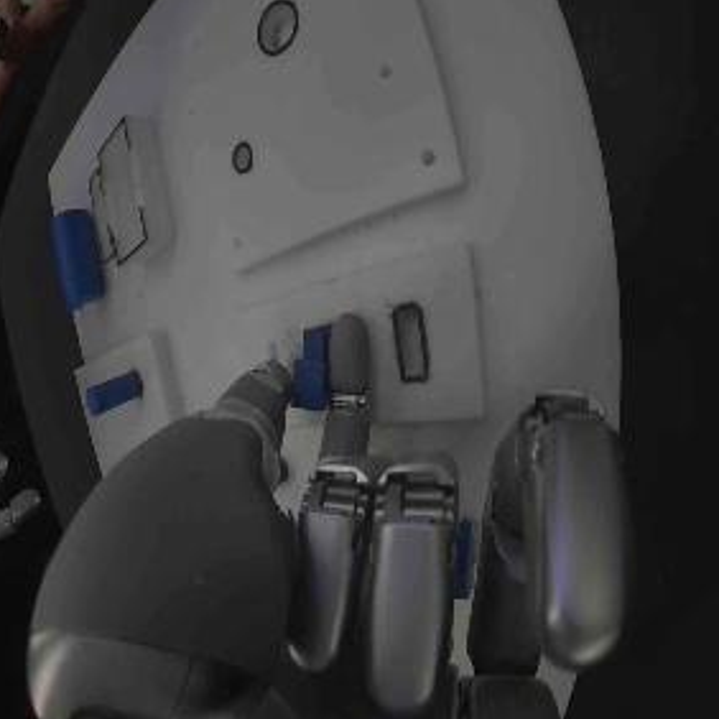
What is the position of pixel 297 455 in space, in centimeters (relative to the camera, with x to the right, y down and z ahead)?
(-3.2, 3.9, 17.3)

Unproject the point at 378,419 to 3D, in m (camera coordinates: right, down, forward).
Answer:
(0.008, 0.019, 0.143)

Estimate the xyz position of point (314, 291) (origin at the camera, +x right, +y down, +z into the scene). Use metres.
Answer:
(-0.018, -0.023, 0.145)

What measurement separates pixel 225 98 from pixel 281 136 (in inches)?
1.56

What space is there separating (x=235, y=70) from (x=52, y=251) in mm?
284

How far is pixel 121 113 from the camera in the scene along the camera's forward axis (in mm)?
184

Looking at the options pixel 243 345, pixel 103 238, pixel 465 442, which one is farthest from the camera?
pixel 103 238

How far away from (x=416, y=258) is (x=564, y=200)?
57mm

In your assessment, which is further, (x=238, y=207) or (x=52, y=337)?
(x=52, y=337)

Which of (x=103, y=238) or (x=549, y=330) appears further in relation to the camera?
(x=103, y=238)

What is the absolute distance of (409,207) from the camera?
0.132 metres

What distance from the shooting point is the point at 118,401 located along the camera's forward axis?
0.600ft

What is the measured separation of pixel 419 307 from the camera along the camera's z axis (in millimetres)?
129

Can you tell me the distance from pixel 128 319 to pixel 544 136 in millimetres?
257

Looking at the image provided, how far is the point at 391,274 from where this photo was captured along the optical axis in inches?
5.16

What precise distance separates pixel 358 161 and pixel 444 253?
1.68 inches

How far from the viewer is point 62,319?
272mm

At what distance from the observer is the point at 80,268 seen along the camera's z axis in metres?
0.195

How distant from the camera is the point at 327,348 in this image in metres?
0.134

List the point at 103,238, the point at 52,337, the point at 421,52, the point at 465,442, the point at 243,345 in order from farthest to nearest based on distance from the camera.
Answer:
the point at 52,337 > the point at 103,238 > the point at 243,345 > the point at 465,442 > the point at 421,52

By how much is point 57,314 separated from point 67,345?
3.3 cm

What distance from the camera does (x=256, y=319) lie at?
6.25 inches
